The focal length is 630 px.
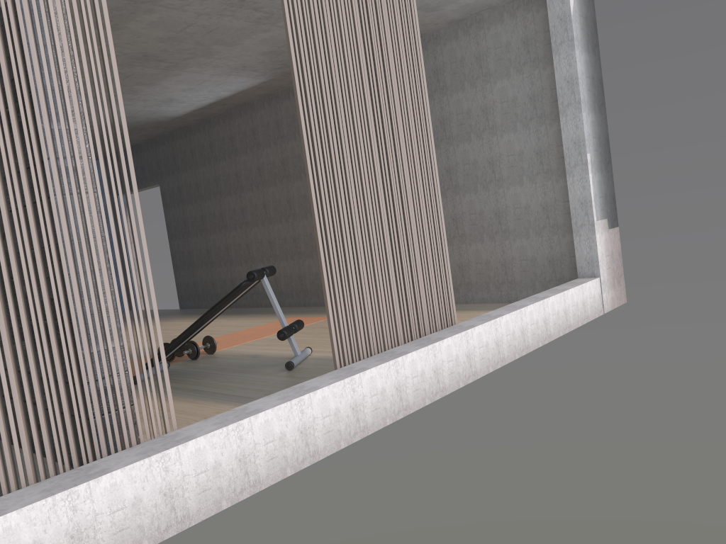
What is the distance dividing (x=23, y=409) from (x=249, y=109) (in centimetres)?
674

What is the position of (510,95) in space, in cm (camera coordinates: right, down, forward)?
(137, -164, 584)

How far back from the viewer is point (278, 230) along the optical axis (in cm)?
833

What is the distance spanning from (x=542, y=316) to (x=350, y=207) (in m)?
1.82

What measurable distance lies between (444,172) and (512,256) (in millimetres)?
1126

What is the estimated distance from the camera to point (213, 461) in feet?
7.95

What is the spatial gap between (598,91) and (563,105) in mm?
429

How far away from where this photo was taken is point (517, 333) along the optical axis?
4.18 metres

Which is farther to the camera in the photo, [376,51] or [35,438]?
[376,51]

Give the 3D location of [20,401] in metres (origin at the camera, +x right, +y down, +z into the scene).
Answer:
(-1.16, 0.44, 2.13)

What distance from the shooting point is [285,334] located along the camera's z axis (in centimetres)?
453

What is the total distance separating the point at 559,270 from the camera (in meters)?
5.78

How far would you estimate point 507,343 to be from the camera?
4.07 m

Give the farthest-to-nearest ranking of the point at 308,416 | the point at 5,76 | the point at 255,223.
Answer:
1. the point at 255,223
2. the point at 308,416
3. the point at 5,76

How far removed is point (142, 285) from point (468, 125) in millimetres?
4431

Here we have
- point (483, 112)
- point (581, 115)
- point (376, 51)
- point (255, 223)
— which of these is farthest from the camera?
point (255, 223)

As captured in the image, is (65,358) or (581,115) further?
(581,115)

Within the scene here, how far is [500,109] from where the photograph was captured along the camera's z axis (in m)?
5.93

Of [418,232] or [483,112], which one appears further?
[483,112]

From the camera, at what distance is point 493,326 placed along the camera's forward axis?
396 centimetres

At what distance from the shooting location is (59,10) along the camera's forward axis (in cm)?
228

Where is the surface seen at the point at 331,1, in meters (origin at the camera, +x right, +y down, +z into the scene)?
(-0.17, -1.43, 3.33)

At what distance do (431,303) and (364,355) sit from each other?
26.1 inches
